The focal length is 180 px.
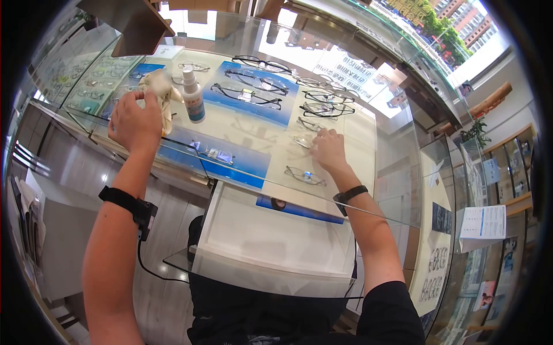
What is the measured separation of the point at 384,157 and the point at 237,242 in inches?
76.12

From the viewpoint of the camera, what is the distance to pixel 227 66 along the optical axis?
1.814 ft

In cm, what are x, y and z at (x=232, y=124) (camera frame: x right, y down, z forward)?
(-13.2, -16.3, 52.1)

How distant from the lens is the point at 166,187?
40.32 inches

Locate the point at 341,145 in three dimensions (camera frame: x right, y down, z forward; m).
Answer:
(0.193, -0.091, 0.482)

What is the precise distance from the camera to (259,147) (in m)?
0.525

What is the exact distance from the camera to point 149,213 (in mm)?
240

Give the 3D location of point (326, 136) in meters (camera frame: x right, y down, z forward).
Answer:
(0.147, -0.116, 0.483)

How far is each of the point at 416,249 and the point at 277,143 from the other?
0.828 meters

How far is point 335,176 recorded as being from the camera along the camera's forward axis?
44.0 centimetres

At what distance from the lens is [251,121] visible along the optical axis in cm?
54.1

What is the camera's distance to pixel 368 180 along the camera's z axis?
0.592m

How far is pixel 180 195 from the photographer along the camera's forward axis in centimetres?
103.8

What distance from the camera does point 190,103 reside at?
22.2 cm

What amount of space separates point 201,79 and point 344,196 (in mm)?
623
